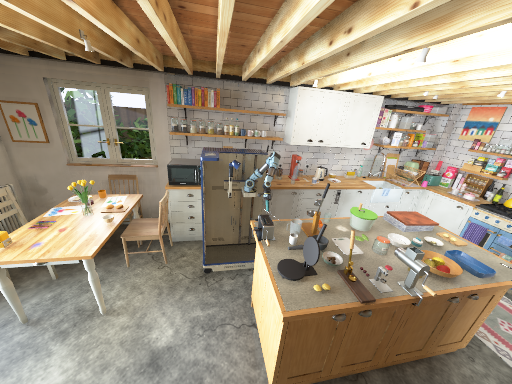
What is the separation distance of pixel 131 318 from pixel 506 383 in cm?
326.1

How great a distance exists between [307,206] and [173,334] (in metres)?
2.352

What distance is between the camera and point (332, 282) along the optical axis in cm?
127.7

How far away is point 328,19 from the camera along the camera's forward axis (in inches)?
48.52

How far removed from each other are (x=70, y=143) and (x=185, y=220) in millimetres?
1939

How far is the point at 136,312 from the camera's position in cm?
191.8

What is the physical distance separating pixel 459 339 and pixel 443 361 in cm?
24.9

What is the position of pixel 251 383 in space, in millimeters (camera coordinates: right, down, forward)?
(-34, 1445, 1482)

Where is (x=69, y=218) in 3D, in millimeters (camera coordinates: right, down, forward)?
(-1905, 271, 2005)

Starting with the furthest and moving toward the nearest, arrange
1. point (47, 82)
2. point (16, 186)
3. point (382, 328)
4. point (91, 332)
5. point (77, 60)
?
1. point (16, 186)
2. point (47, 82)
3. point (77, 60)
4. point (91, 332)
5. point (382, 328)

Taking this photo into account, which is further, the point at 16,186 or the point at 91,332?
the point at 16,186

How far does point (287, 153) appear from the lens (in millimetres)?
3382

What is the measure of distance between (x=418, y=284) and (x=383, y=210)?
2.536 metres

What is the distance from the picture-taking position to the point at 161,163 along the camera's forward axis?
305.2 cm

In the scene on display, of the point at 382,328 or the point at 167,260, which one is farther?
the point at 167,260

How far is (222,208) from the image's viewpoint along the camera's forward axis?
248.1cm

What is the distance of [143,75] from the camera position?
2.591 m

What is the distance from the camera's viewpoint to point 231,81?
9.236 ft

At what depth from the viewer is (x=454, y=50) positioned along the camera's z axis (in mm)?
1185

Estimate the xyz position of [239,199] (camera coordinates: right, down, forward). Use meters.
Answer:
(-0.208, 0.095, 2.480)

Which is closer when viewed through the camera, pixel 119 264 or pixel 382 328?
pixel 382 328

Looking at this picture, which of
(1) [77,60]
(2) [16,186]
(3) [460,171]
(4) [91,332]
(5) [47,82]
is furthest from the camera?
(3) [460,171]

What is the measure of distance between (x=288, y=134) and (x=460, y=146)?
316.1cm
